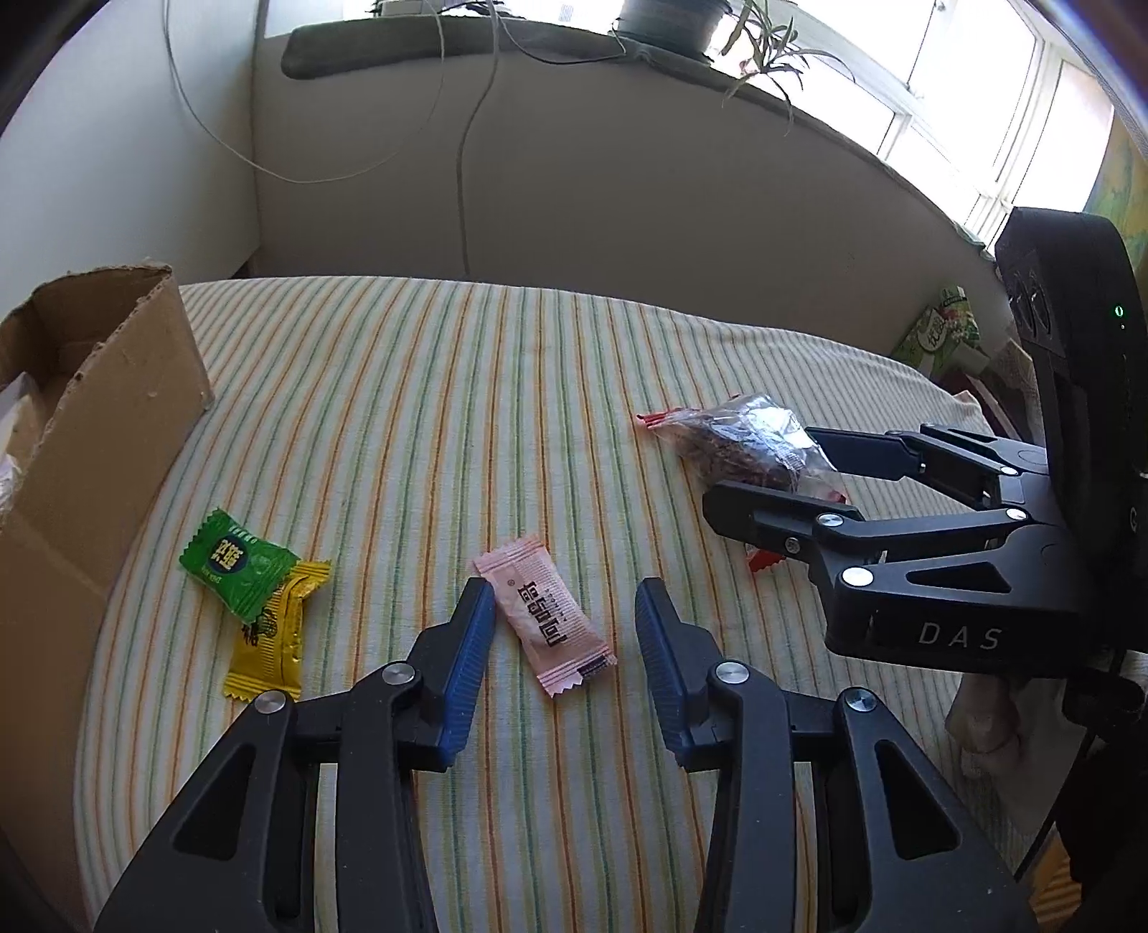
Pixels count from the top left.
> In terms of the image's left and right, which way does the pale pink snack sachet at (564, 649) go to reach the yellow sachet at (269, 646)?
Left
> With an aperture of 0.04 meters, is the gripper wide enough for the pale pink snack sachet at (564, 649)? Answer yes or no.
Yes
